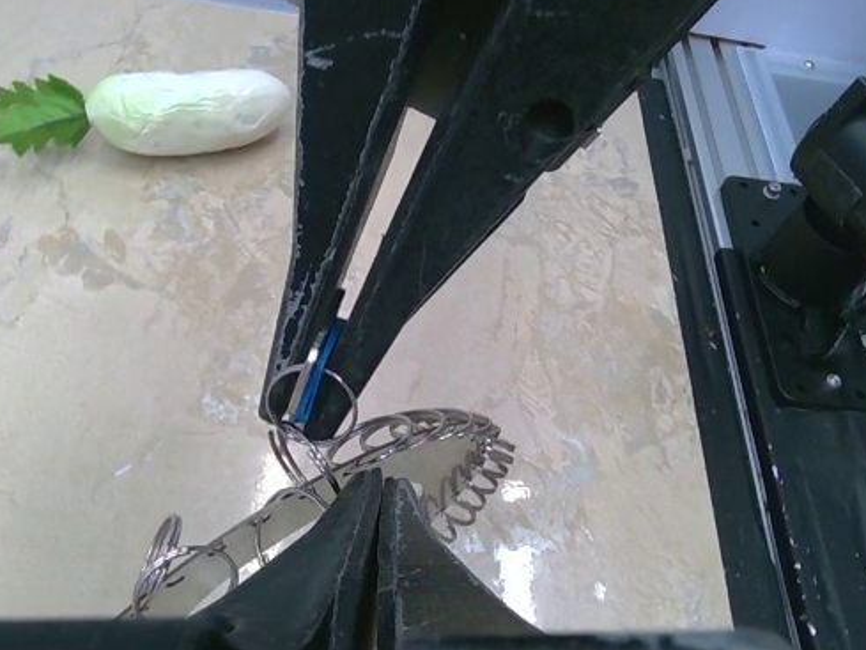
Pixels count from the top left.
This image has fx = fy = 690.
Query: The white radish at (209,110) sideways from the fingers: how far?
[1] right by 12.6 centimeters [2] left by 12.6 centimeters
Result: [2] left by 12.6 centimeters
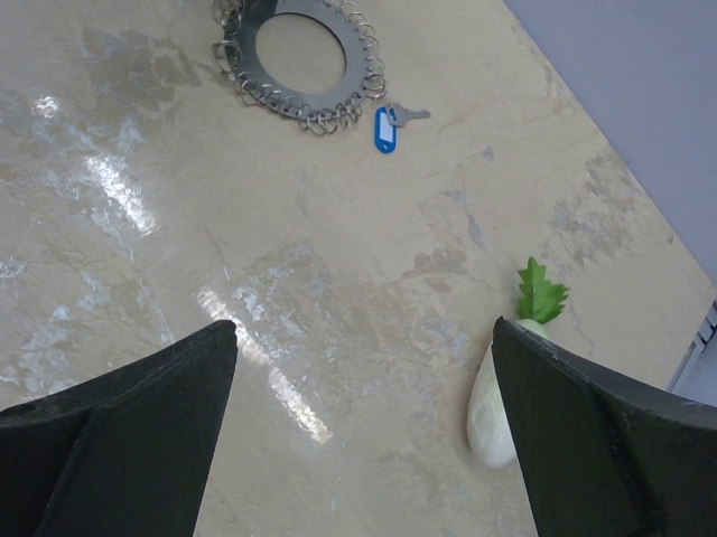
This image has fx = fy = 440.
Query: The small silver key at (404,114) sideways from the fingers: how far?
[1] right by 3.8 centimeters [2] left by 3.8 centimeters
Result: [1] right by 3.8 centimeters
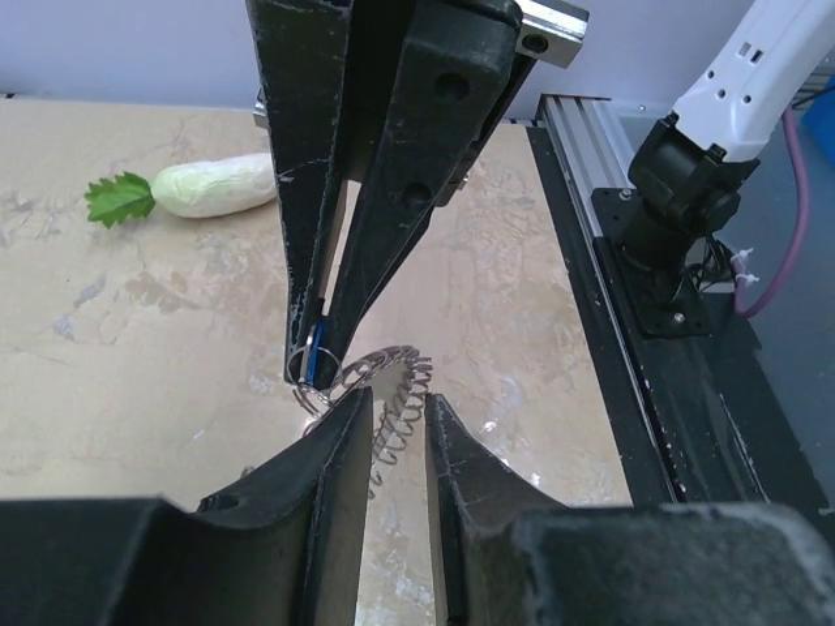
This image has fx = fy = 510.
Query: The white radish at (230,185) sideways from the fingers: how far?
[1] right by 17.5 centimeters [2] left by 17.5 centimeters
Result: [2] left by 17.5 centimeters
